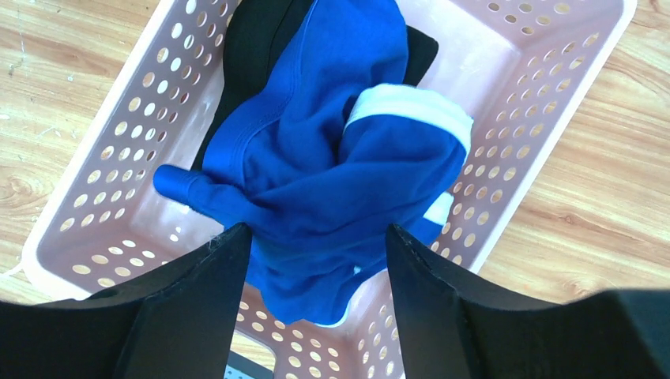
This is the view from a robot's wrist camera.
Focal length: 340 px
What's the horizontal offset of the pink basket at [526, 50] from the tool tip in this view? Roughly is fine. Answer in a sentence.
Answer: The off-center distance of the pink basket from the gripper centerline is 15 cm right.
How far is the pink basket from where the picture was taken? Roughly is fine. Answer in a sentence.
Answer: The pink basket lies at roughly 25 cm from the camera.
